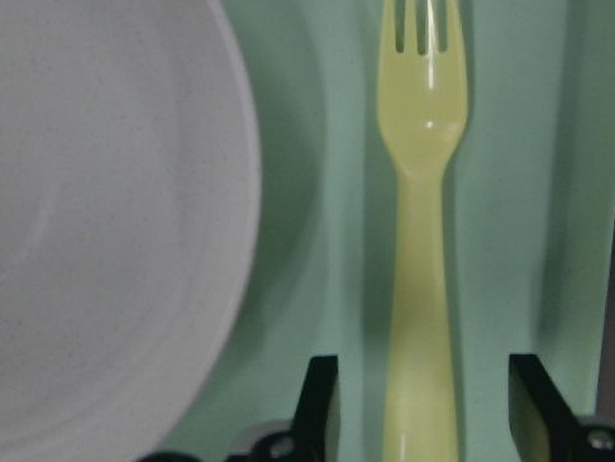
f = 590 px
1. Report the horizontal and vertical correction that brings the gripper in line with the plate near (117, 172). In m, please. Return JSON. Use signs: + is right and up.
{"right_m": -0.093, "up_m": 0.057}
2. What forward distance along the tool axis separates the fingertips from the fork near (420, 86), in m? Return JSON.
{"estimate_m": 0.024}
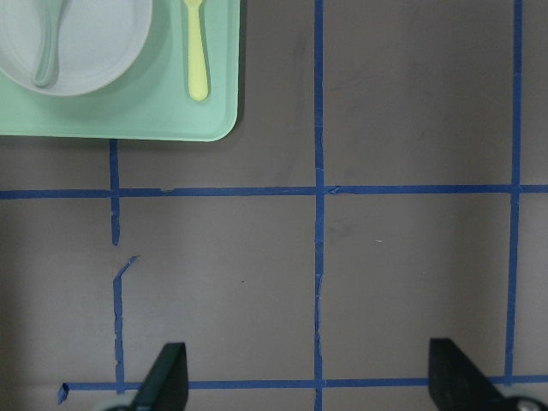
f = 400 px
3. Report the horizontal and vertical correction that brings the gripper in line with the plate near (104, 33). In m, please. Return JSON. Positive means right and up.
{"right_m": -0.212, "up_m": 0.224}
4. What forward distance along the tool axis separates the fingertips from the plate near (104, 33), in m? Return JSON.
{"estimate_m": 0.317}
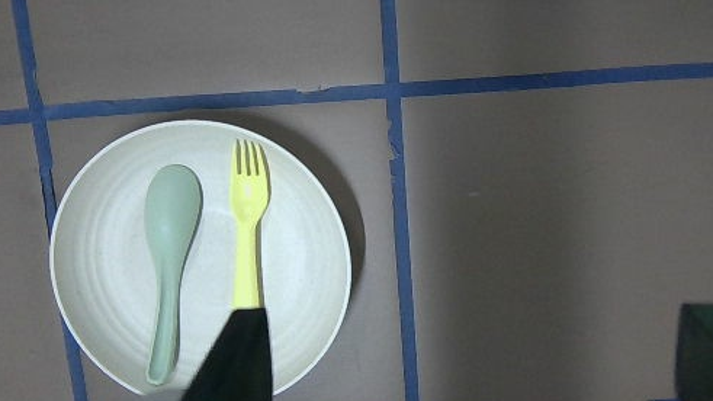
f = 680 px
5. What forward distance along the tool axis separates the fingertips from the fork near (247, 161), in m? Return JSON.
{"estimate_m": 0.290}
